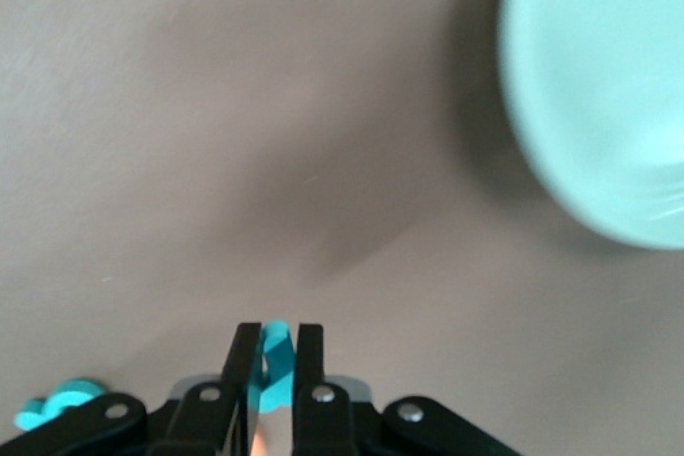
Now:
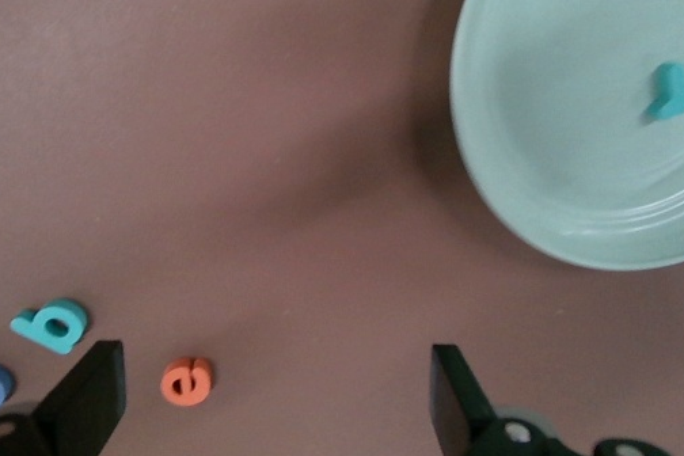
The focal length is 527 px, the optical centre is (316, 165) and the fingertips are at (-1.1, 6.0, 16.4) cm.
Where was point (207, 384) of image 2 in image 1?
[263, 448]
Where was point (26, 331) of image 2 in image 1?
[35, 425]
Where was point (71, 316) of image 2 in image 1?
[89, 400]
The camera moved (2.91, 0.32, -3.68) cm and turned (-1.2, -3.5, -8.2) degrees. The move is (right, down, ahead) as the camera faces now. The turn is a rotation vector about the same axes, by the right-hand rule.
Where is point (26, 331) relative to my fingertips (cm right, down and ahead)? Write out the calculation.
Same point in image 1: (35, 425)
Lens distortion: small
Without the rotation = (35, 425) rotated by (1.2, 3.5, 8.2) degrees = (46, 365)
Shift in y = 365 - 331 = 34 px
Pixels from centre = 365 - 165 = 200 px
Depth = (focal length * move down - pixels from centre * move ahead) / shift = (527 * 0.32 - 200 * (-3.68)) / 34 = (168.64 - (-736)) / 34 = 904.64 / 34 = 26.6 cm
Right of the camera ≈ -14.8 cm
Down from the camera ≈ 8.5 cm
Offset = (right, down, depth) - fingertips = (-14.8, 8.5, 26.6) - (-1.1, 6.0, 16.4) = (-13.7, 2.5, 10.2) cm
Between the fingers? no
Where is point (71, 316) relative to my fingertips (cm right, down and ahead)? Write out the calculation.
Same point in image 1: (89, 400)
Lens distortion: small
Without the rotation = (89, 400) rotated by (1.2, 3.5, 8.2) degrees = (99, 350)
Shift in y = 350 - 316 = 34 px
Pixels from centre = 350 - 165 = 185 px
Depth = (focal length * move down - pixels from centre * move ahead) / shift = (527 * 0.32 - 185 * (-3.68)) / 34 = (168.64 - (-680.8)) / 34 = 849.44 / 34 = 25.0 cm
Right of the camera ≈ -11.8 cm
Down from the camera ≈ 7.3 cm
Offset = (right, down, depth) - fingertips = (-11.8, 7.3, 25.0) - (-1.1, 6.0, 16.4) = (-10.7, 1.3, 8.6) cm
Between the fingers? no
